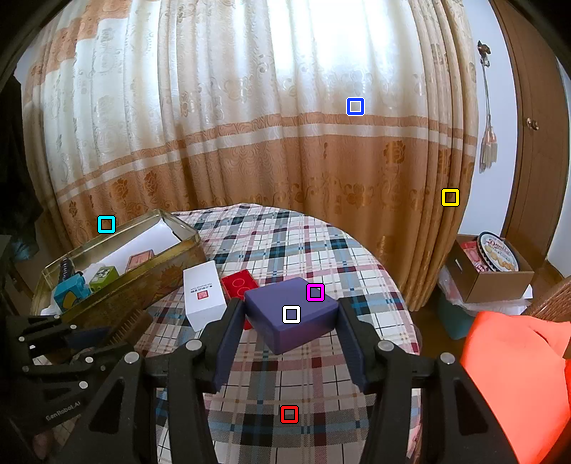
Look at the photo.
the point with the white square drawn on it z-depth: 10 centimetres
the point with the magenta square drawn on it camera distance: 12 centimetres
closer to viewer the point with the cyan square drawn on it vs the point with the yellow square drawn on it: The point with the yellow square drawn on it
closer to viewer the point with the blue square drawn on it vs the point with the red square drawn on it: The point with the red square drawn on it
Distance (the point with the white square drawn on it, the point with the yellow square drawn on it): 70 centimetres
